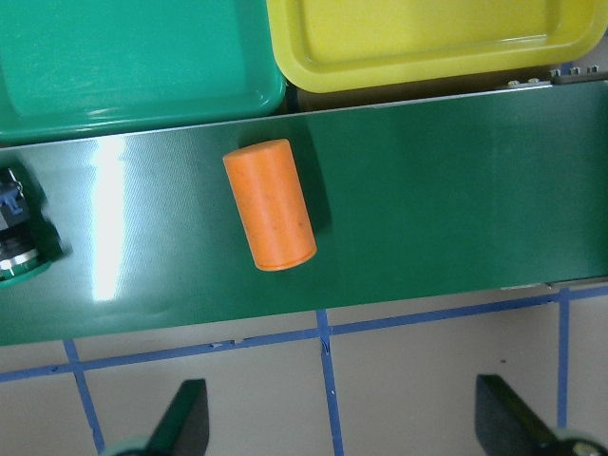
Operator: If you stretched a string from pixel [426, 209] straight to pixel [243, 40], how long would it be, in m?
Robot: approximately 0.198 meters
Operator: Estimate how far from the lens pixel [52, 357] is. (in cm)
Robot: approximately 43.0 centimeters
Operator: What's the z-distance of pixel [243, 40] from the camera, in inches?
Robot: approximately 14.1 inches
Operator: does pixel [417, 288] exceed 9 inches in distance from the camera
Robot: yep
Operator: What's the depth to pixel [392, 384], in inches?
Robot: approximately 17.8 inches
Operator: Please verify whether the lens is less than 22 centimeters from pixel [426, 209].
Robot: nope
